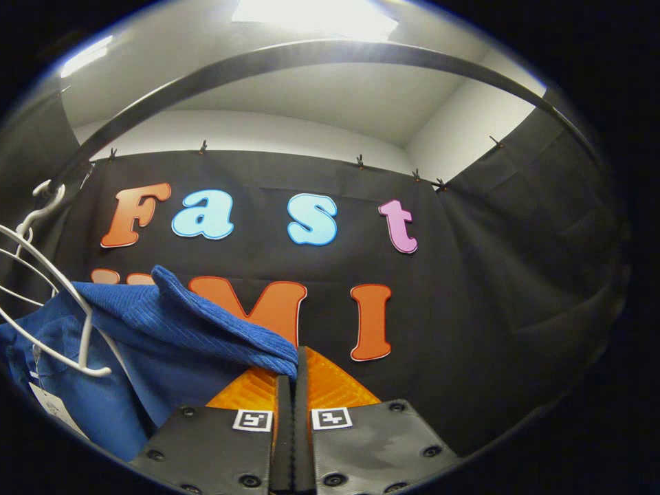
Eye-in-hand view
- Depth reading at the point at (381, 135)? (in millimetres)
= 1750
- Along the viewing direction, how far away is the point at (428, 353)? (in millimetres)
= 706
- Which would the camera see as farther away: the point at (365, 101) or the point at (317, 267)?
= point at (365, 101)
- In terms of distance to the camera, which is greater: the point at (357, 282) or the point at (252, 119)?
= point at (252, 119)
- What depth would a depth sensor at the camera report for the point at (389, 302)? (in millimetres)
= 753
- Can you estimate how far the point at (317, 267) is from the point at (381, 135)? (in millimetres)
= 1675
